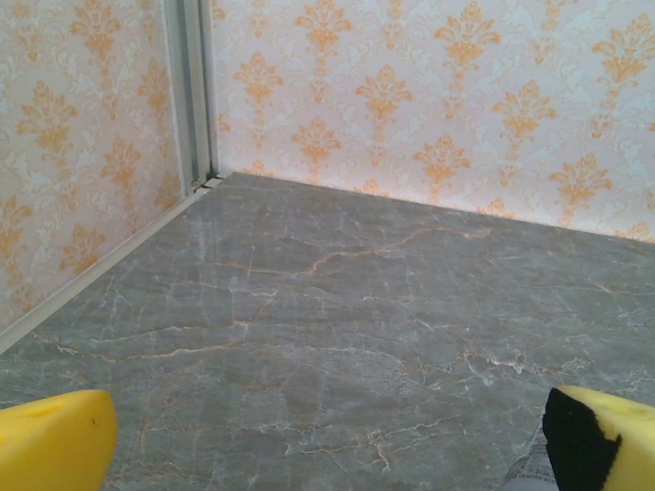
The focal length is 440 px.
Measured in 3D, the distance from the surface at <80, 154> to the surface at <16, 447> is 37.0 centimeters.
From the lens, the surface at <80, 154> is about 37.8 centimeters away.
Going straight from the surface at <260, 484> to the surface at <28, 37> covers 33.8 centimeters.
